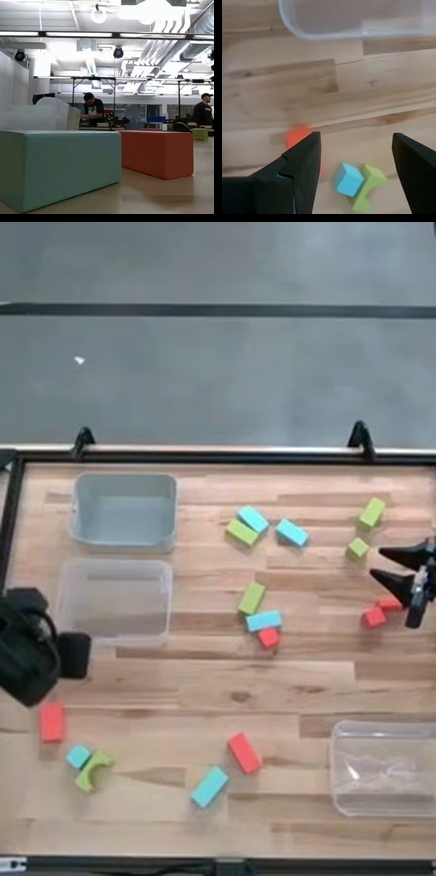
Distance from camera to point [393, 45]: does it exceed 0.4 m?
nope
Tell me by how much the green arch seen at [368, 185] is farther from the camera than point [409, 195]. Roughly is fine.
approximately 0.19 m
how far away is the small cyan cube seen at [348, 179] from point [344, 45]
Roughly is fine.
approximately 0.18 m
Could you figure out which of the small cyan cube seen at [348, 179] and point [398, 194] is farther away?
point [398, 194]
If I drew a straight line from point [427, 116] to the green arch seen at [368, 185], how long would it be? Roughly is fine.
approximately 0.14 m
